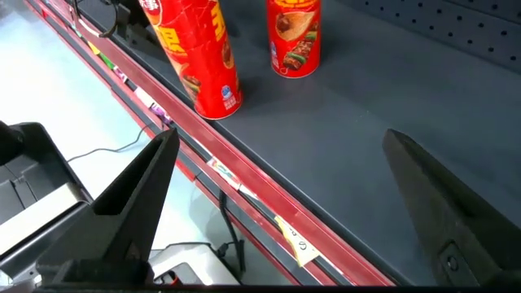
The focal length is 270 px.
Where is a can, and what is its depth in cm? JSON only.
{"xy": [187, 20], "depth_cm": 21.4}
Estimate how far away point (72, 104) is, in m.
1.670
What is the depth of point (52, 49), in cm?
194.2
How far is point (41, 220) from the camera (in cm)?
44.2
